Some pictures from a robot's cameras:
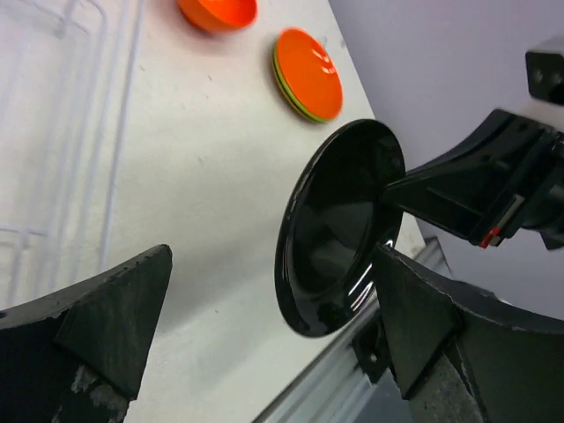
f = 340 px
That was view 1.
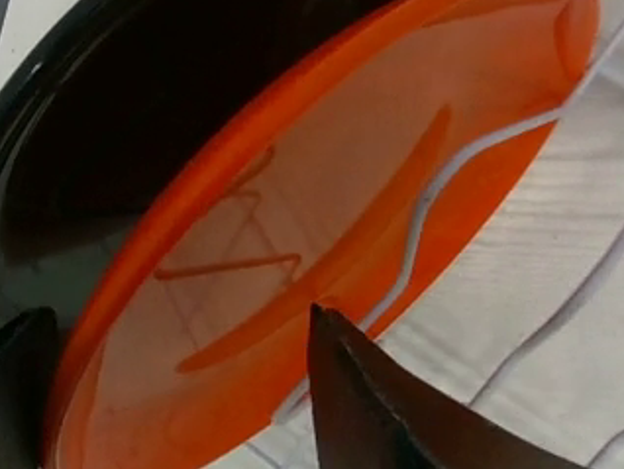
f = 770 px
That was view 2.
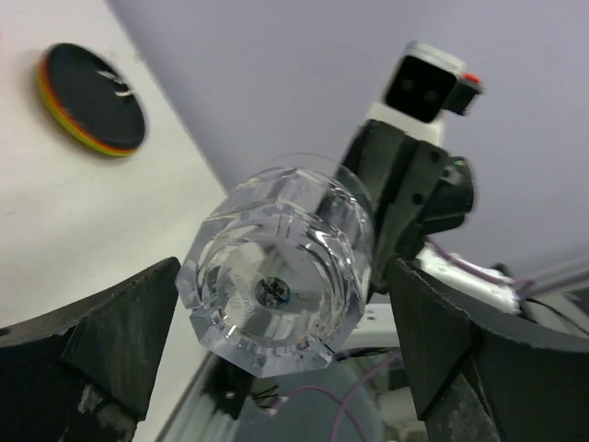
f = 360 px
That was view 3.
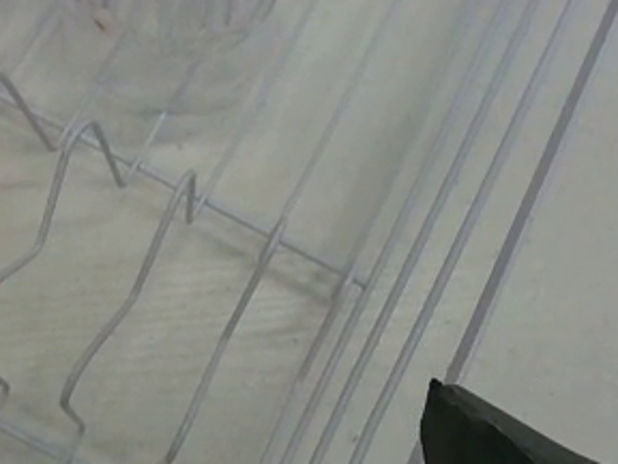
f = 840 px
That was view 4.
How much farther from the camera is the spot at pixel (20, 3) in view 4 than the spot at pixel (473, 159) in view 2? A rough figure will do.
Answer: 156 mm
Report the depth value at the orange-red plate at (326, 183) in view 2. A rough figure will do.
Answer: 158 mm
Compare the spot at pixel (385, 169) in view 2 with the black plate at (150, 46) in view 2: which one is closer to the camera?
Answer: the black plate at (150, 46) in view 2
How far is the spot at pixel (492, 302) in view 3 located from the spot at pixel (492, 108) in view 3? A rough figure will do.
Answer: 364 mm
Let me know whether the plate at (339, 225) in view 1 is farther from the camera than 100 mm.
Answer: yes
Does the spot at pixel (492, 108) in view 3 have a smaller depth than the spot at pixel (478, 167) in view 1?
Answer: no
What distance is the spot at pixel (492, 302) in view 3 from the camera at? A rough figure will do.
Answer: 424 mm
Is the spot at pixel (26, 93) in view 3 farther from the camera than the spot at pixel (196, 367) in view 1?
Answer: yes
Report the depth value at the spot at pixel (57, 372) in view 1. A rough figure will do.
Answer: 78 mm
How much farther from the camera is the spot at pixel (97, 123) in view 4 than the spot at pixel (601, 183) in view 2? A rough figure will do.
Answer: 124 mm
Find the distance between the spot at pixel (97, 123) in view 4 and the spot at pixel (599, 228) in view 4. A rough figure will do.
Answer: 223 mm
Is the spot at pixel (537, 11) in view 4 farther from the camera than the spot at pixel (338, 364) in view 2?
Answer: yes
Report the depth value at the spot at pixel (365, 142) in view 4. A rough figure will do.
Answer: 371 mm
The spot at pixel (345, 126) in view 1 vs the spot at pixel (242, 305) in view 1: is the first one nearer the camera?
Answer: yes
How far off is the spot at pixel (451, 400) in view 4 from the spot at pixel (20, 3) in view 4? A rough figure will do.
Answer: 288 mm
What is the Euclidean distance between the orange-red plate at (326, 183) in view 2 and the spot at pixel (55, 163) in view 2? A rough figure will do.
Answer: 56 mm
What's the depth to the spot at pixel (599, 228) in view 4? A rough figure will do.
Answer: 386 mm
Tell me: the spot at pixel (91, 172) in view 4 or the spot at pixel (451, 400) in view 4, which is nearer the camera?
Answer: the spot at pixel (451, 400) in view 4
